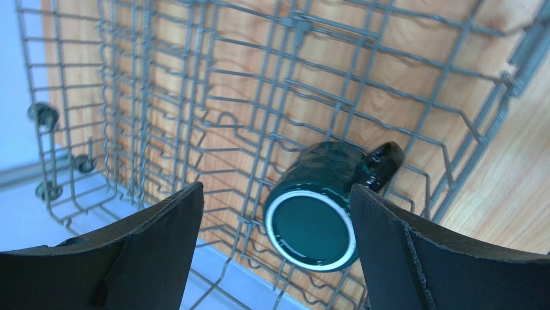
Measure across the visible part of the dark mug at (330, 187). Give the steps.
True size ≈ 11.6 cm
Edge pixels: (295, 264), (351, 144)
Apparent size = √((351 − 295)² + (264 − 144)²) = 132 px
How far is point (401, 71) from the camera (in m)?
0.235
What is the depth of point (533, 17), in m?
0.191
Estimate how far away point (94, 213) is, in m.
0.444
